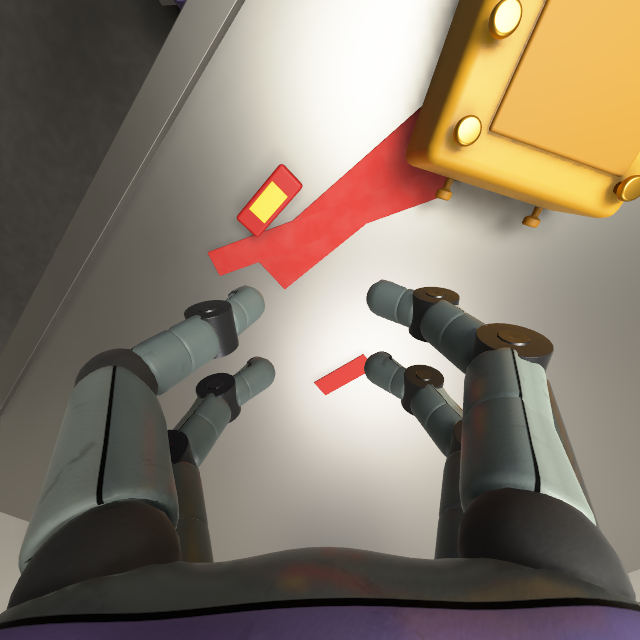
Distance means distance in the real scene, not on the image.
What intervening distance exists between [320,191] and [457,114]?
229 millimetres

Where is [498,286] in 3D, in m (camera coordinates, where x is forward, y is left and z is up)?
(0.600, -0.367, 0.069)

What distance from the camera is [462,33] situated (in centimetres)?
35.4

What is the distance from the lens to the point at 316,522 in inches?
38.45

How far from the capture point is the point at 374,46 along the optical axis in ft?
1.392

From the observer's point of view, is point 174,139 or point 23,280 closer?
point 174,139

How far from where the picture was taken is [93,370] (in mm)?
72

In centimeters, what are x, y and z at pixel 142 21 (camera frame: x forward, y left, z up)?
(95.4, 58.0, 97.5)

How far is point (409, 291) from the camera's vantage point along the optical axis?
0.111m

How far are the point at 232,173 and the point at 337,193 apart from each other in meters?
0.181

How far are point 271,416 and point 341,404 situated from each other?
183 millimetres

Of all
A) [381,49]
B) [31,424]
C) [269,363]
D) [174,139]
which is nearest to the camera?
[269,363]

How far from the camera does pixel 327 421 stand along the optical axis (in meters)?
0.765

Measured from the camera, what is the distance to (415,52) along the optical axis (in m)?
0.428

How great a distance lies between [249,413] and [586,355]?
2.697ft

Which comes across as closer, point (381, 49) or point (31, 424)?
point (381, 49)

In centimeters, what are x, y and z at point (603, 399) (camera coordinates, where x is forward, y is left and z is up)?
(75.0, -72.7, -20.4)

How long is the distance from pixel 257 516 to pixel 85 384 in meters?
1.098

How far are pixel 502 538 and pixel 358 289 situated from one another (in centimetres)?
57.0

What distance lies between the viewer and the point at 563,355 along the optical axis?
0.684 meters

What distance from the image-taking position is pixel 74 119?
107.1cm

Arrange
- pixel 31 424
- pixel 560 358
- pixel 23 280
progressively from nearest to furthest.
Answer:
pixel 560 358
pixel 31 424
pixel 23 280
